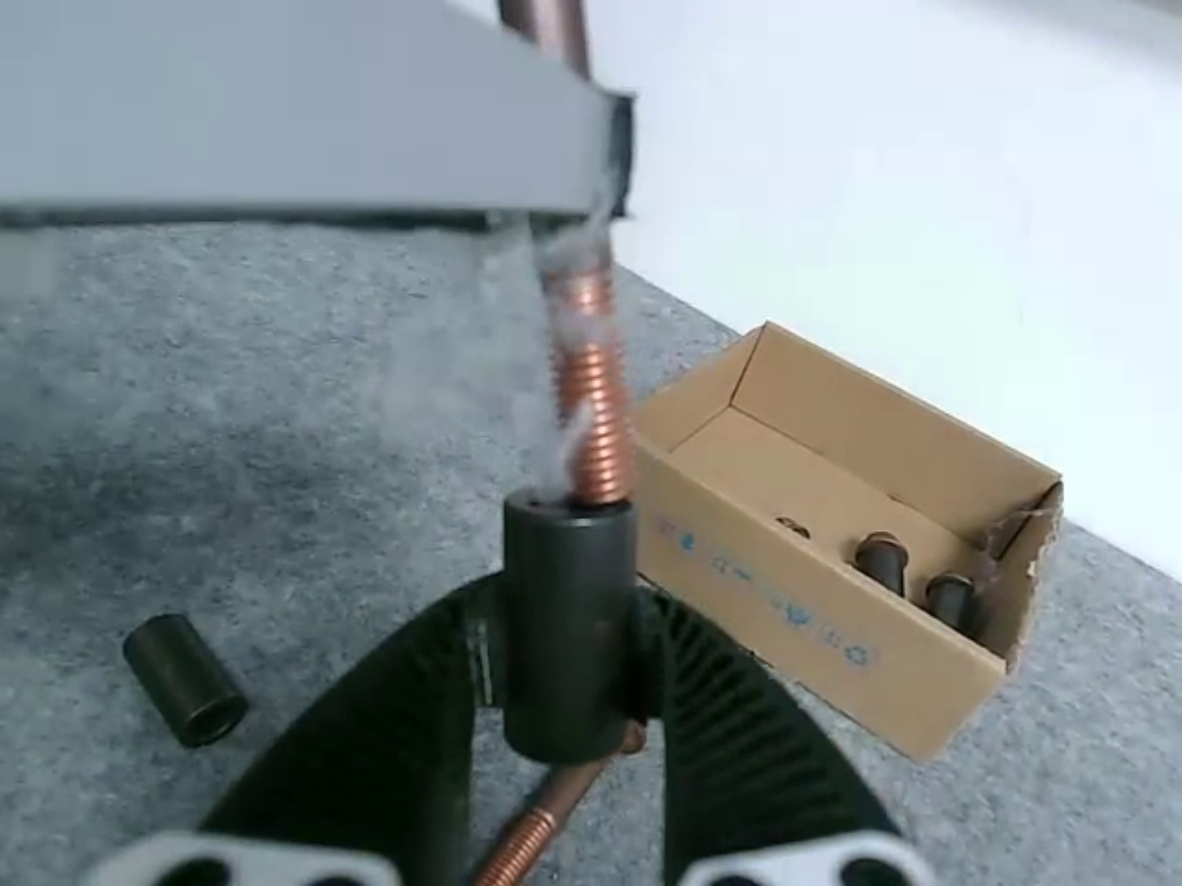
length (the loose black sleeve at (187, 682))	0.04 m.
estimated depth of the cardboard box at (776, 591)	0.28 m.
